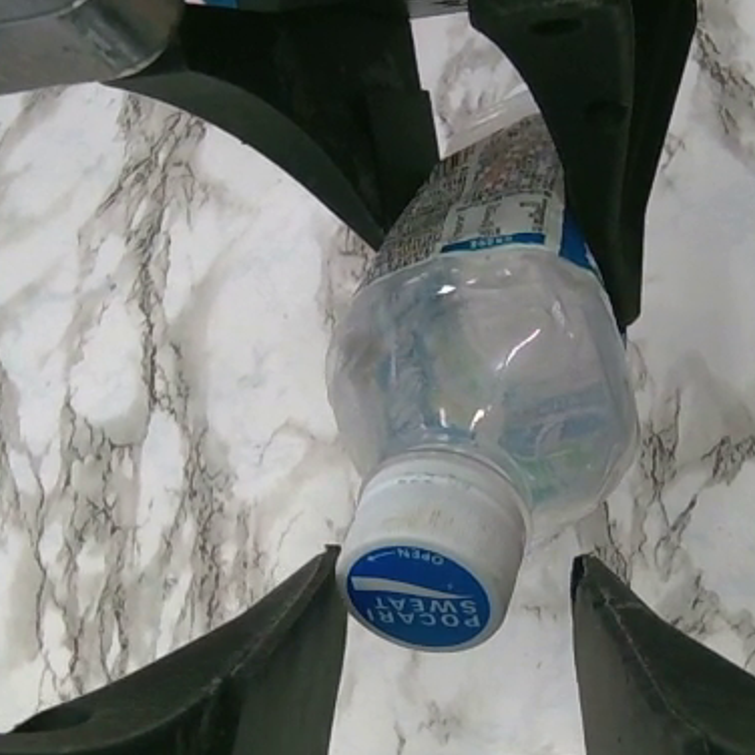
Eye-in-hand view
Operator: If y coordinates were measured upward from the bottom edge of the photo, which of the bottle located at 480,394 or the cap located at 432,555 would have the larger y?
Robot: The bottle.
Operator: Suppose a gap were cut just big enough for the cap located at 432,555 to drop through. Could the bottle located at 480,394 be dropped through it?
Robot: No.
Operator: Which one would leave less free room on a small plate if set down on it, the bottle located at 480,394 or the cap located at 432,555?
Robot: The bottle.
